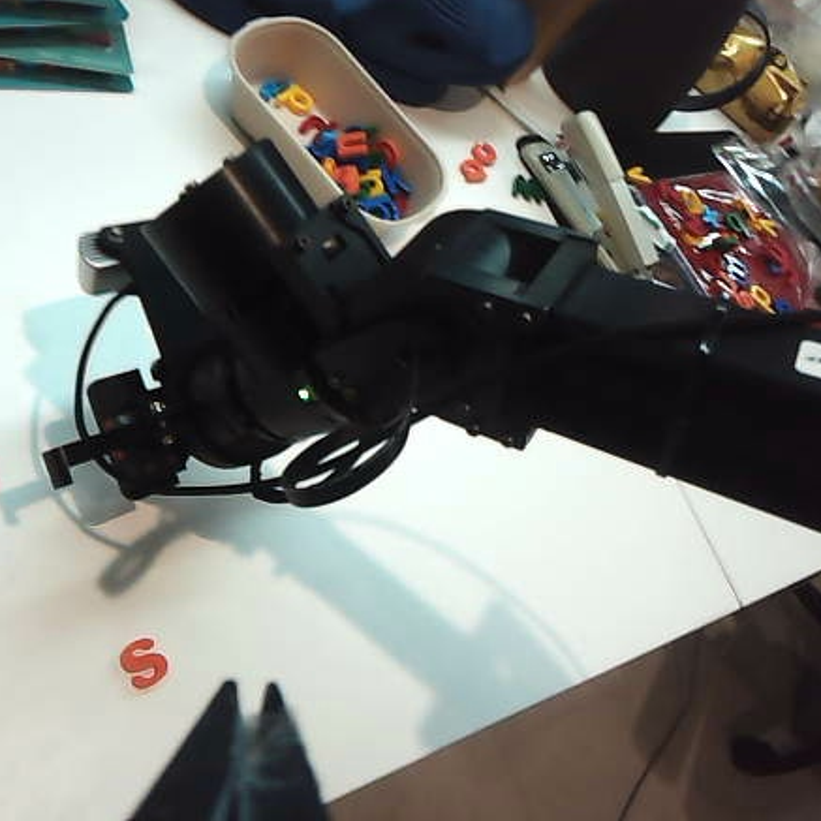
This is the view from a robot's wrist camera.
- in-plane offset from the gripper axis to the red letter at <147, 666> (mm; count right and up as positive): -87, -264
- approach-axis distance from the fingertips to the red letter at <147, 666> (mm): 244
